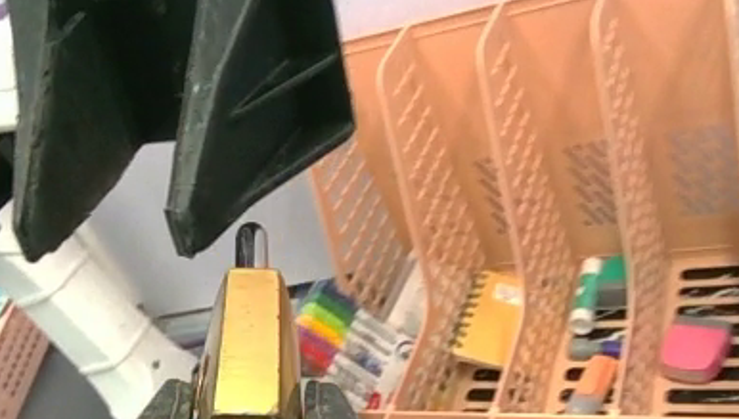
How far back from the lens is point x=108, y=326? 56.8 cm
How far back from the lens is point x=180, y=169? 19.8 cm
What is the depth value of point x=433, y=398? 67.4 cm
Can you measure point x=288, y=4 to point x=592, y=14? 45.6 cm
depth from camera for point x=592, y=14 64.0 cm
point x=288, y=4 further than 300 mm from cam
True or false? false
